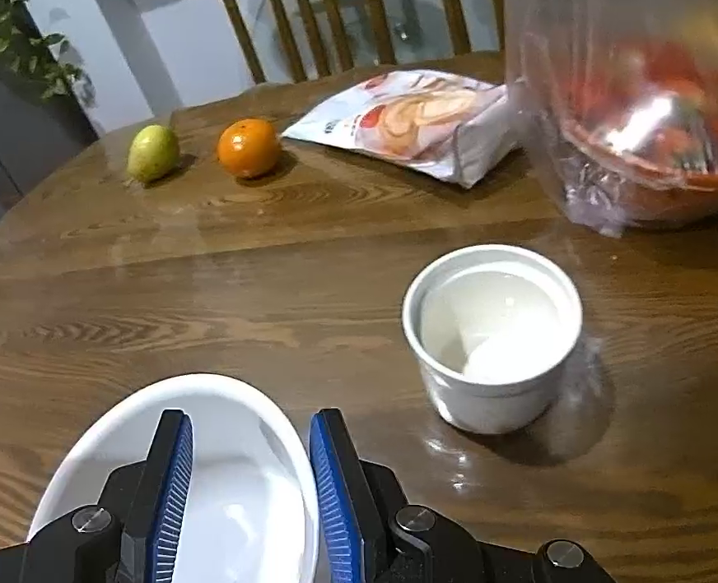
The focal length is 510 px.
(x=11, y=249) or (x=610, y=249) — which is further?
(x=11, y=249)

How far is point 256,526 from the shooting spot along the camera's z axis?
152mm

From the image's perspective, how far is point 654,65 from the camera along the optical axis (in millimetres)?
258

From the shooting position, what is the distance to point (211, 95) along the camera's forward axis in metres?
1.473

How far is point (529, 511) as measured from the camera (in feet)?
0.716

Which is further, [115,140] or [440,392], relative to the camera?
[115,140]

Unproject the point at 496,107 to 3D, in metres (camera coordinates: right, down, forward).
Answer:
(0.109, -0.138, 0.361)

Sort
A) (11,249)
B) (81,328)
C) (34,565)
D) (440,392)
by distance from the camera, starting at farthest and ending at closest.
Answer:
(11,249) → (81,328) → (440,392) → (34,565)

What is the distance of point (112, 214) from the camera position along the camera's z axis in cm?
49.3

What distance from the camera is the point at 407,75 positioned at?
504mm

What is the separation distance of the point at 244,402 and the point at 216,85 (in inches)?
59.39

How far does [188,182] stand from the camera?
499 mm

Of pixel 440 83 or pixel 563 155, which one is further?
pixel 440 83

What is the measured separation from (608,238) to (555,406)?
0.139 metres

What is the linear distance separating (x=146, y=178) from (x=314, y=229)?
0.759 ft

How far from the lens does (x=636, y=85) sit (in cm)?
27.6

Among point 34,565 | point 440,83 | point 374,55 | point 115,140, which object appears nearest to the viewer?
point 34,565

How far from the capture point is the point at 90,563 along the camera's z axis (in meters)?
0.062

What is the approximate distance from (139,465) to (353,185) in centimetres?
36.3

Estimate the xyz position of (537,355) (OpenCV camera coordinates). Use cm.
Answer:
(9.6, 3.3, 25.9)

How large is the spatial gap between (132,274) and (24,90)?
3.761 feet

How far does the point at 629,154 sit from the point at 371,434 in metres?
0.230

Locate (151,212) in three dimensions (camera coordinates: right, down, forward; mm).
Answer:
(-206, -81, 476)
